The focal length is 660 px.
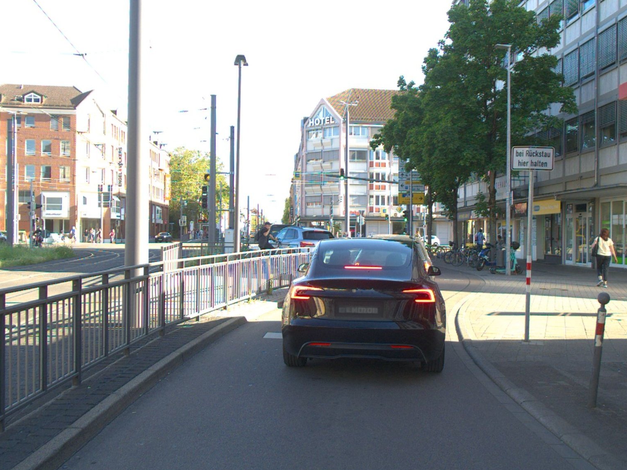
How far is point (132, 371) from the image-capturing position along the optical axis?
6646 mm

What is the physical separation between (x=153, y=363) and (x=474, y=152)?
2253 centimetres

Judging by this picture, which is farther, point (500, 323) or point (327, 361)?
point (500, 323)

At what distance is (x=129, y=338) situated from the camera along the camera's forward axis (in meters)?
7.44

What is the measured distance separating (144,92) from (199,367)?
4211mm

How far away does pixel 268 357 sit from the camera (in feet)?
26.7

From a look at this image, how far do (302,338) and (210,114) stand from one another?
21224 millimetres

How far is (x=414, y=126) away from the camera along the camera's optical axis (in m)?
34.7

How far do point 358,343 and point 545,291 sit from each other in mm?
12467

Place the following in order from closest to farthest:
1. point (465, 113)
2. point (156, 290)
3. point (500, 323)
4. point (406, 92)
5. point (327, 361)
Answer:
point (327, 361), point (156, 290), point (500, 323), point (465, 113), point (406, 92)

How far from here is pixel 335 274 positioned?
6871 mm

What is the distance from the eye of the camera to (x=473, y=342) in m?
9.35

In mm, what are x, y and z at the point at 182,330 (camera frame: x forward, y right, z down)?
(9363, -1838, 1276)

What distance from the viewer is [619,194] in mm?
27409

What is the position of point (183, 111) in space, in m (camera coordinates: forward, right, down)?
(25.88, -5.04, -4.56)

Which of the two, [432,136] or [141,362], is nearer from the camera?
[141,362]

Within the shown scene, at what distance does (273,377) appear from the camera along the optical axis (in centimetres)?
699

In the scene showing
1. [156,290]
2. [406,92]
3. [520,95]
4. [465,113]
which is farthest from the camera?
[406,92]

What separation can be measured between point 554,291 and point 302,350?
41.9ft

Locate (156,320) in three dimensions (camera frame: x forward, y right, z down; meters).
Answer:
(8.44, -1.99, 1.03)

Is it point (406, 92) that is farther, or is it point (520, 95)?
point (406, 92)

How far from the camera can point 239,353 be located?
843 cm

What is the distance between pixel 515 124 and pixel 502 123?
42.5 inches
